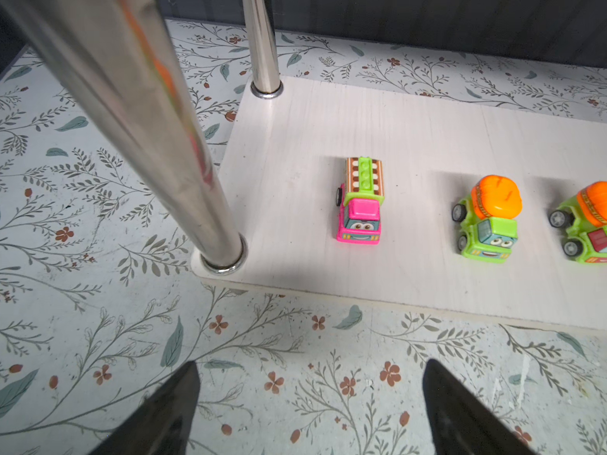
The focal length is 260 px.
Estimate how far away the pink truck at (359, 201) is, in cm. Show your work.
Actual size ≈ 5.4 cm
Endpoints: (357, 242), (362, 157)
Size in the image = √((362 - 357)² + (242 - 157)²) = 85 px
Distance = focal length · actual size / size in the image = 260 · 5.4 / 85 = 16.5 cm
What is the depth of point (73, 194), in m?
0.259
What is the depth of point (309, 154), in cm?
21.9
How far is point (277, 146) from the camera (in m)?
0.220
